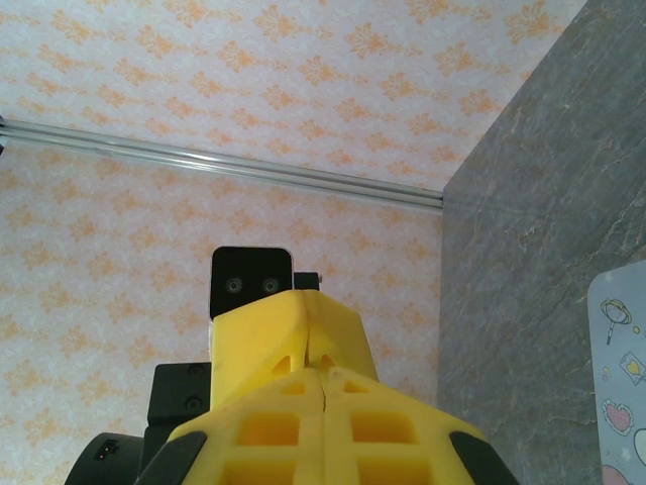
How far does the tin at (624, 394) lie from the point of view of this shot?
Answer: 20.4 cm
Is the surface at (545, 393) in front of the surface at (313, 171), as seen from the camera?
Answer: yes
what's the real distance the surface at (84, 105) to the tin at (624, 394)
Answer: 89.5 cm
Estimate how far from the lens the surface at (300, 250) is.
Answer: 81.1 cm
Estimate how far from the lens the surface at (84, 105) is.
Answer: 75.2 cm
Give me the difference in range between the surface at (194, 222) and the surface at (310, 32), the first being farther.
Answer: 28.1 cm
